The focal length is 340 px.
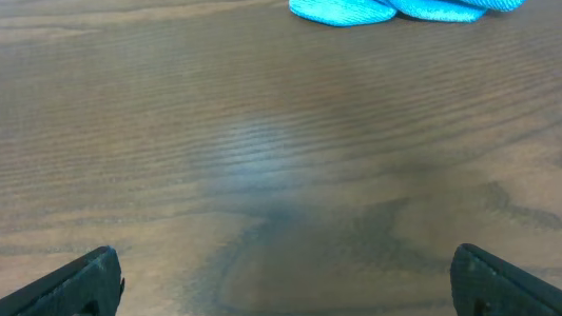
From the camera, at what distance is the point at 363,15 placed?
0.843 feet

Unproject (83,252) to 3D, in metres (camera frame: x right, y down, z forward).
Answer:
(-0.107, 0.051, 0.185)

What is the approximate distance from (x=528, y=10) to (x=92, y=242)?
357 mm

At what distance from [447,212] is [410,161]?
0.116 ft

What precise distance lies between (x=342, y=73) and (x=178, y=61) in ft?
0.392

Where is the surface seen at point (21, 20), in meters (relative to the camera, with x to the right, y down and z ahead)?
(-0.213, -0.113, 0.274)

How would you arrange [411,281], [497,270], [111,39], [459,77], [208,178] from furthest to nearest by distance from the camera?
[111,39] > [459,77] > [208,178] > [411,281] > [497,270]

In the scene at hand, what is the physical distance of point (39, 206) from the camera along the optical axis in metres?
0.198

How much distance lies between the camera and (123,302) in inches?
6.81

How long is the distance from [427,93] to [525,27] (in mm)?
111

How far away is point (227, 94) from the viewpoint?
0.770 feet

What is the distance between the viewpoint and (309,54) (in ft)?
0.823

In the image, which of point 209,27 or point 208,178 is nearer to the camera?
point 208,178

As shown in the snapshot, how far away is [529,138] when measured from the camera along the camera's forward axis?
214 mm

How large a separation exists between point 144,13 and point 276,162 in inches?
6.98

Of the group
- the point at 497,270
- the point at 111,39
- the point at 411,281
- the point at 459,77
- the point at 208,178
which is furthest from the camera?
the point at 111,39

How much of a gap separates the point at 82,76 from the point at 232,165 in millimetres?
136

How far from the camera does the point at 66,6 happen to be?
11.08 inches

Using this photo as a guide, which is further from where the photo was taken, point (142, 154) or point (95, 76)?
point (95, 76)

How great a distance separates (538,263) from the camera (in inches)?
7.03

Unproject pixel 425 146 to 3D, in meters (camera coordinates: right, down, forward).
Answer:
(0.090, -0.007, 0.213)

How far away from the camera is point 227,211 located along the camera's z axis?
19.5cm

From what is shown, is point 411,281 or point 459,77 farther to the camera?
point 459,77
